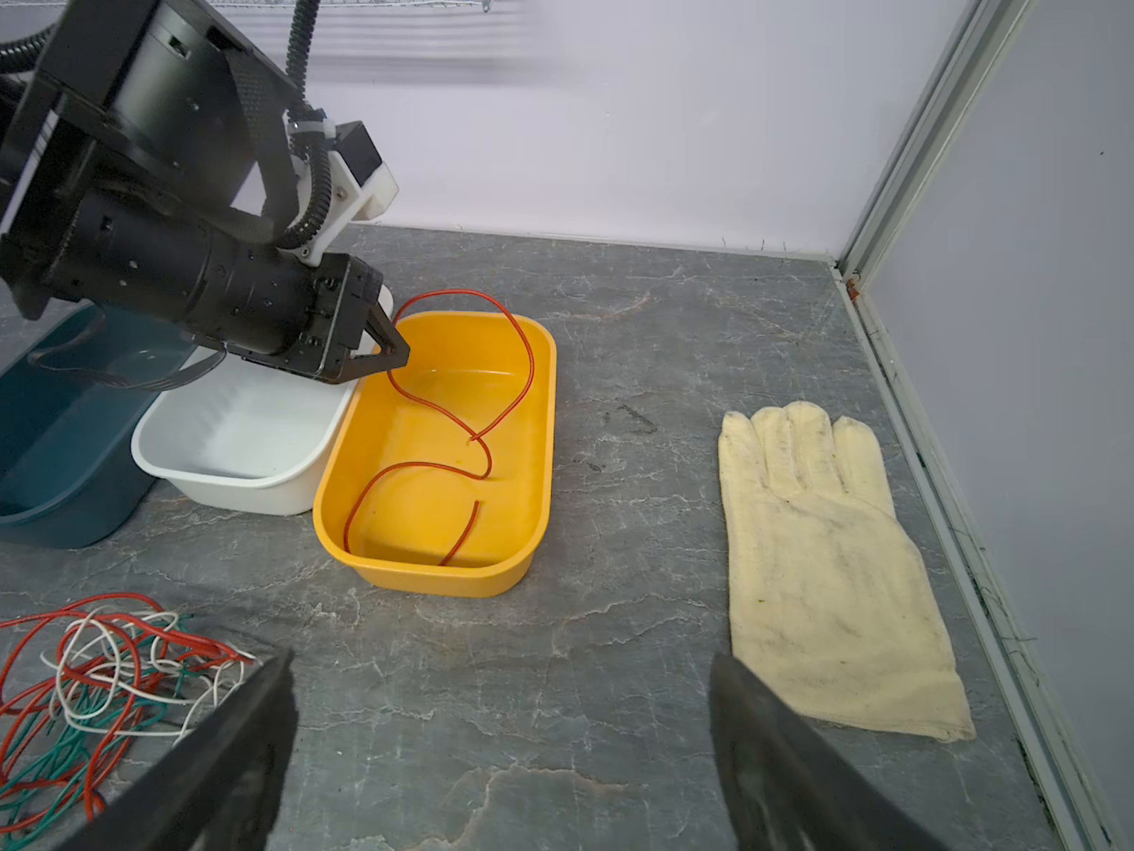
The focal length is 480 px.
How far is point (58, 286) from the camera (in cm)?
19.2
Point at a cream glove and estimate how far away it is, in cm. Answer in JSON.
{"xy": [836, 624], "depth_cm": 32.3}
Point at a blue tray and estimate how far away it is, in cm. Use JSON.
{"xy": [25, 470], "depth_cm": 44.2}
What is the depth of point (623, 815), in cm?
27.2
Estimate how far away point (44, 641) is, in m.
0.35
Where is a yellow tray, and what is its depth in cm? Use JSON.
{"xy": [466, 369], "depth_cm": 48.8}
